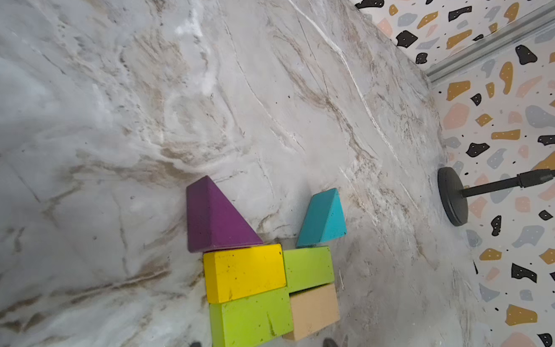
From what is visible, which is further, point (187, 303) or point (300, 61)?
point (300, 61)

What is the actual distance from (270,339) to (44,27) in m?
0.221

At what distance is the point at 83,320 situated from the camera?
0.129 metres

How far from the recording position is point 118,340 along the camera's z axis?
137 millimetres

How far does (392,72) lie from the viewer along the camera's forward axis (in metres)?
0.547

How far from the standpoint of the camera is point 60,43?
15.8cm

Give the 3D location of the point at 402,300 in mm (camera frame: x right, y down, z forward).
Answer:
(157, 150, 355)

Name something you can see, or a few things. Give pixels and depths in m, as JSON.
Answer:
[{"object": "part-built carrot", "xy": [246, 273], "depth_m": 0.186}]

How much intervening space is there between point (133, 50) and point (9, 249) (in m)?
0.131

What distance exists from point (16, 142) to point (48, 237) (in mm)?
46

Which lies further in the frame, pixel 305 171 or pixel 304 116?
pixel 304 116

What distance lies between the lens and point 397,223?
1.316 feet

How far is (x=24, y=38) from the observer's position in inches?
5.76

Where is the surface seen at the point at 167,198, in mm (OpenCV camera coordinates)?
(-71, 16, 177)

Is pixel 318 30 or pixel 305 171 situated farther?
pixel 318 30

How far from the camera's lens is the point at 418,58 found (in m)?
0.723

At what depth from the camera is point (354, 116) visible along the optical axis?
0.393 meters

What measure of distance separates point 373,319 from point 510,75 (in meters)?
0.643
